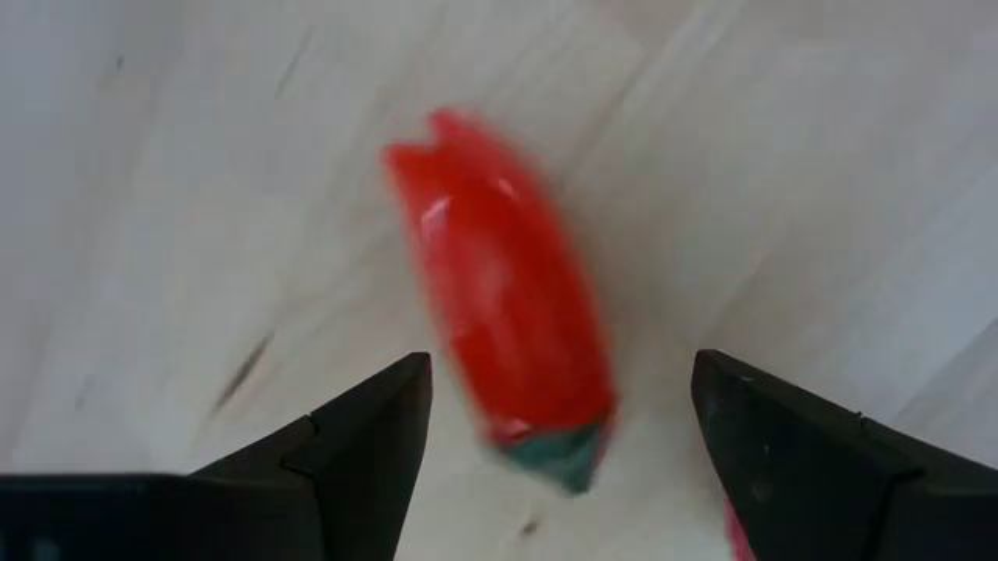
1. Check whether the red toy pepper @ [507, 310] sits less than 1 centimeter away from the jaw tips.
no
